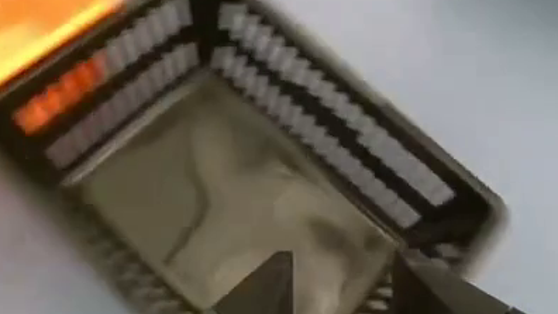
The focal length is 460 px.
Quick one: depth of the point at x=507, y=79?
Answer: It's roughly 26.2cm from the lens.
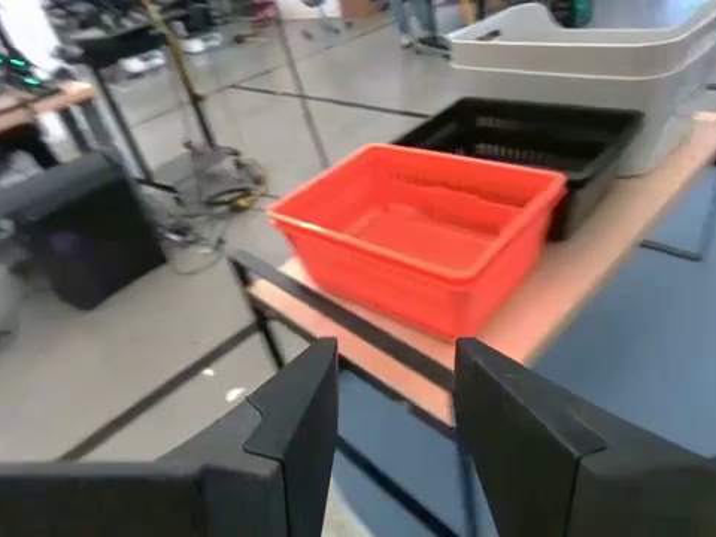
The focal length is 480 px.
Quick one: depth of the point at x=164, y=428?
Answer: It's roughly 168.6cm from the lens.
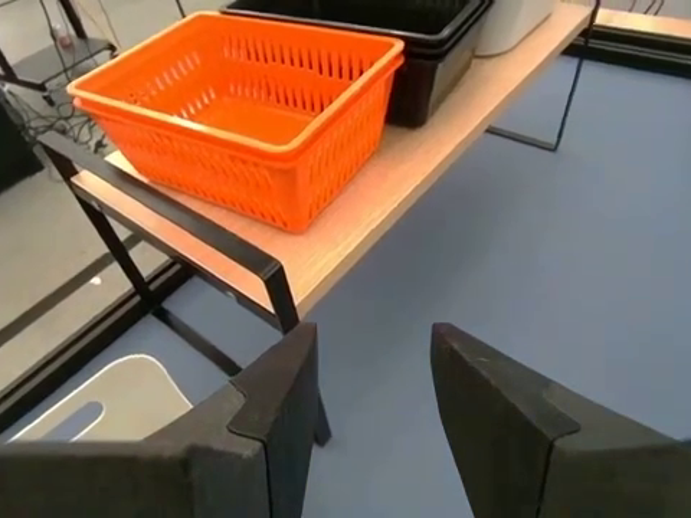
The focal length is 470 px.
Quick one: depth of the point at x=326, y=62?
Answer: It's roughly 27.4cm from the lens.
